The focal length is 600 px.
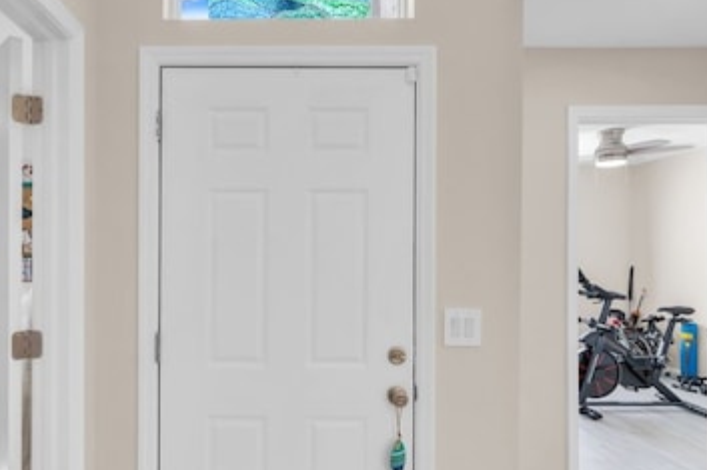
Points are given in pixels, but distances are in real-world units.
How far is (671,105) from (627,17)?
0.69 meters

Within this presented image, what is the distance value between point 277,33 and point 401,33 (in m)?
0.43

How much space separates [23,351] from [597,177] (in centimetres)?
742

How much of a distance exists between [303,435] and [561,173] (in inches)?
77.1

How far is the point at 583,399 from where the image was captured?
17.7 feet

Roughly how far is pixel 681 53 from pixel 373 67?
2.02 meters

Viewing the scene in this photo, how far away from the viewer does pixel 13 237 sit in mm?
1665

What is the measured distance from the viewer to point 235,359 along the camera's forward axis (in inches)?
81.0

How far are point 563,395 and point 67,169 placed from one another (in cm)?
263

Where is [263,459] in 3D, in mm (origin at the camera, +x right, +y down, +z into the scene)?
(-324, 787, 2063)

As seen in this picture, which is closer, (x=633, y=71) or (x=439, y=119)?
(x=439, y=119)

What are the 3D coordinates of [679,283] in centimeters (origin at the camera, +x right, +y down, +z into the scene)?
(363, 54, 717)

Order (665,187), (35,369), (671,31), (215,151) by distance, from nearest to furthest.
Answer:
(35,369)
(215,151)
(671,31)
(665,187)

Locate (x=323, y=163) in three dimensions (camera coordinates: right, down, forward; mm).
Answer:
(-115, -252, 2083)

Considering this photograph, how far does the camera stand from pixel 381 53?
82.5 inches

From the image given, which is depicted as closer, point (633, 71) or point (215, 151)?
point (215, 151)

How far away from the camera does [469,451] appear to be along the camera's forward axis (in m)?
2.12

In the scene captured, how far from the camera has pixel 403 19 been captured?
211 cm

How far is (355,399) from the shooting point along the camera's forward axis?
2.10m

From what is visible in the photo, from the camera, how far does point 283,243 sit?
207 cm

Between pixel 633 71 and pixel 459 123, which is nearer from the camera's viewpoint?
pixel 459 123

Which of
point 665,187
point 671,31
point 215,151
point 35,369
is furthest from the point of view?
point 665,187

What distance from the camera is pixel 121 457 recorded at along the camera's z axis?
1999 mm
